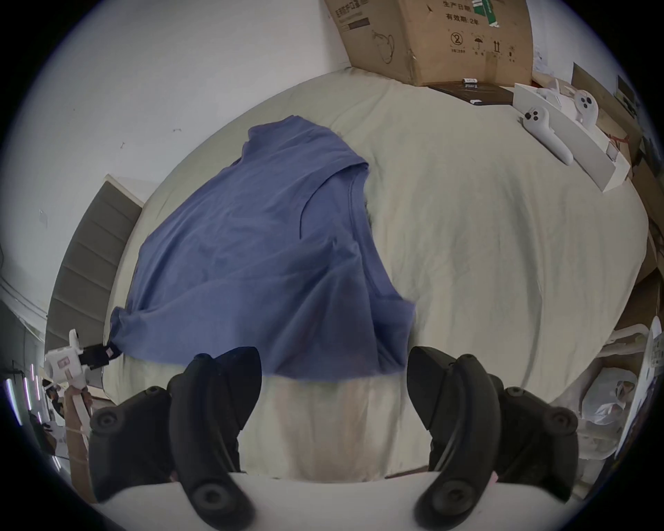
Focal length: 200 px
* **line length pixel (x=398, y=297) to pixel (x=185, y=169) (millimetres):** 915
* **pixel (x=398, y=297) distance to camera (millimetres):** 148
* **farther from lens, pixel (x=244, y=389) or pixel (x=367, y=223):** pixel (x=367, y=223)
* **viewer distance to pixel (x=345, y=305) (millimetres):** 157
* **pixel (x=355, y=221) observed depth (millimetres):** 187
* **lens-to-pixel (x=185, y=169) distance (millimetres):** 608
